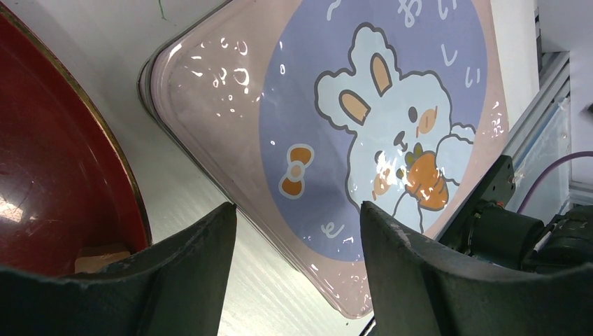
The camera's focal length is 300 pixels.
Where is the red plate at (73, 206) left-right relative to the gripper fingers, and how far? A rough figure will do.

10 cm to the left

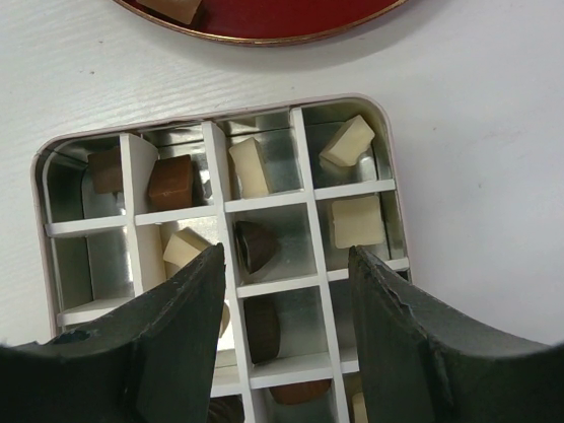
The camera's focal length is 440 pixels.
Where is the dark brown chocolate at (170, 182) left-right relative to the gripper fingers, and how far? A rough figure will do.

6 cm to the left

